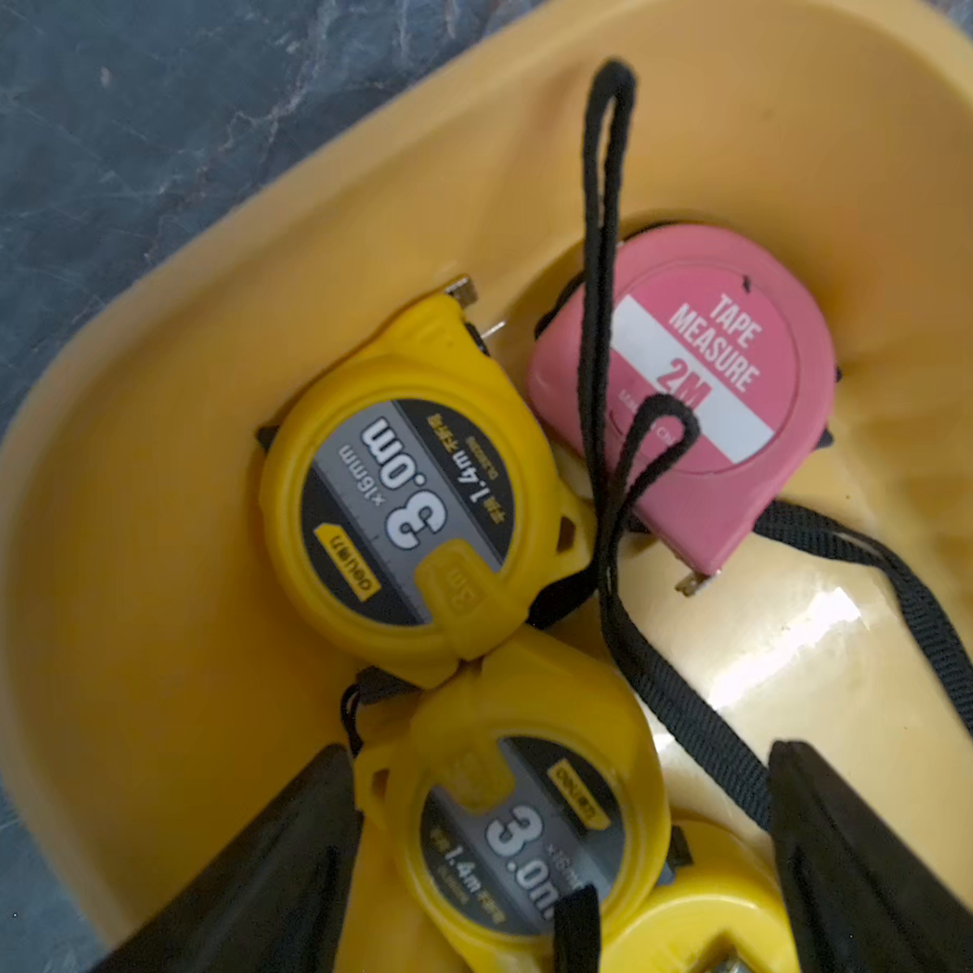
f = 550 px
[request] Hey, how wide's the yellow tape measure at x=426, y=518?
A: 2.9 centimetres
B: 5.6 centimetres
C: 10.5 centimetres
D: 20.0 centimetres
[reply] B: 5.6 centimetres
[request] How far off is the yellow tape measure at x=426, y=518 from the pink tape measure at x=722, y=339?
A: 13.9 centimetres
B: 6.8 centimetres
[reply] B: 6.8 centimetres
